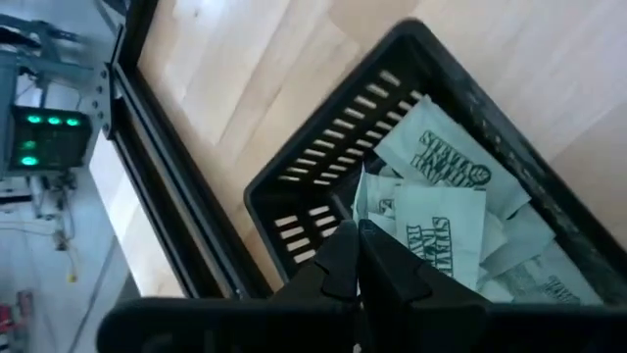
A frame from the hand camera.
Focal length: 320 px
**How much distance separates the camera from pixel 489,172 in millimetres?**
129

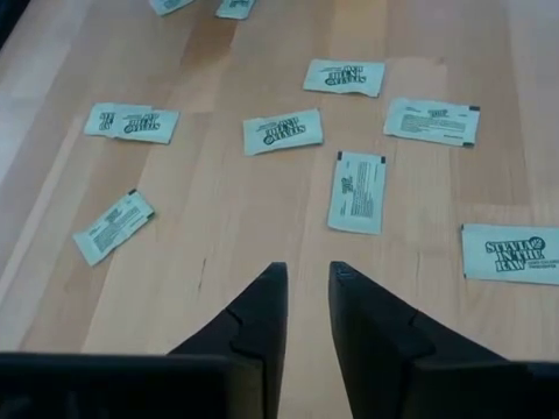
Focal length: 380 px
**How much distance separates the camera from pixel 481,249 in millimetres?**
239

